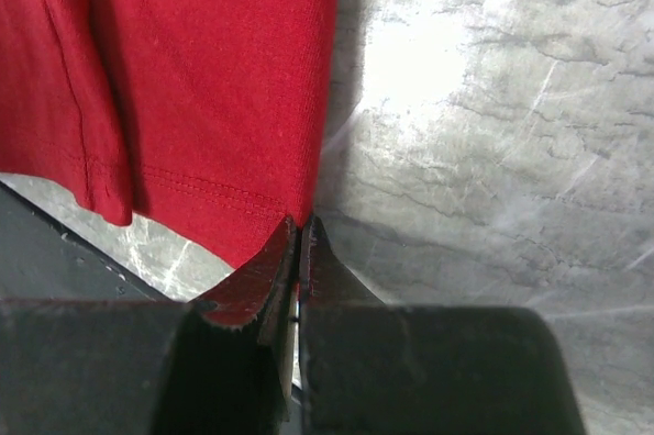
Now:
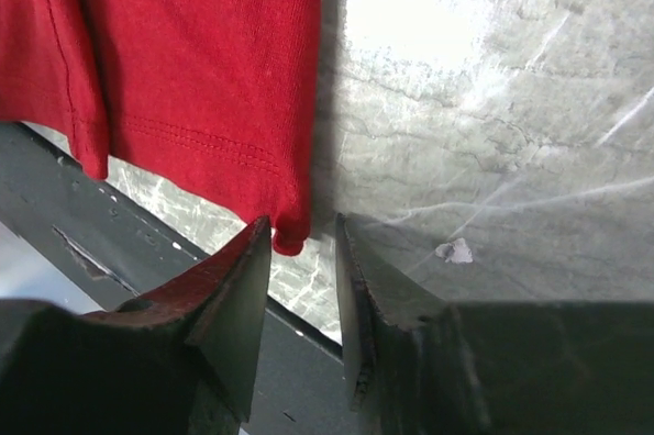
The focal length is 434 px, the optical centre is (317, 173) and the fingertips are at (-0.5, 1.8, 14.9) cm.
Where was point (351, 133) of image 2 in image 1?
[381, 240]
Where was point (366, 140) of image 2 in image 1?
[397, 247]
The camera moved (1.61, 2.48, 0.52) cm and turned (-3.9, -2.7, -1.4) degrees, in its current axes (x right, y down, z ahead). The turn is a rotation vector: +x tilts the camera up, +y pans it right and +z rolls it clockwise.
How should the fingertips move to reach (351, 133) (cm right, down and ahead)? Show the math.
Same point in image 1: (381, 240)
Lens distortion: small
Corrected for the turn = (381, 240) rotated by (3.9, 2.7, 1.4) degrees = (400, 212)
Shift in y = 212 - 133 = 79 px
Pixels from centre = 212 - 173 = 39 px
Depth = (focal length * move down - pixels from centre * move ahead) / shift = (434 * 2.48 - 39 * 0.52) / 79 = (1076.32 - 20.28) / 79 = 1056.04 / 79 = 13.4 cm
Right of the camera = (x - centre x) * depth / focal length = (351 - 317) * 13.4 / 434 = 1.0 cm
Down from the camera = (y - centre y) * depth / focal length = (133 - 173) * 13.4 / 434 = -1.2 cm
Offset = (right, down, depth) - fingertips = (1.0, -1.2, 13.4) - (-0.5, 1.8, 14.9) = (1.5, -3.0, -1.5) cm
Is that point where the fingertips would close? no
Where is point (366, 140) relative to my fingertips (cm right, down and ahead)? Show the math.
Same point in image 1: (397, 247)
Lens distortion: small
Corrected for the turn = (397, 247) rotated by (3.9, 2.7, 1.4) degrees = (416, 220)
Shift in y = 220 - 140 = 80 px
Pixels from centre = 220 - 173 = 47 px
Depth = (focal length * move down - pixels from centre * move ahead) / shift = (434 * 2.48 - 47 * 0.52) / 80 = (1076.32 - 24.44) / 80 = 1051.88 / 80 = 13.1 cm
Right of the camera = (x - centre x) * depth / focal length = (366 - 317) * 13.1 / 434 = 1.5 cm
Down from the camera = (y - centre y) * depth / focal length = (140 - 173) * 13.1 / 434 = -1.0 cm
Offset = (right, down, depth) - fingertips = (1.5, -1.0, 13.1) - (-0.5, 1.8, 14.9) = (2.0, -2.8, -1.8) cm
Is that point where the fingertips would close? no
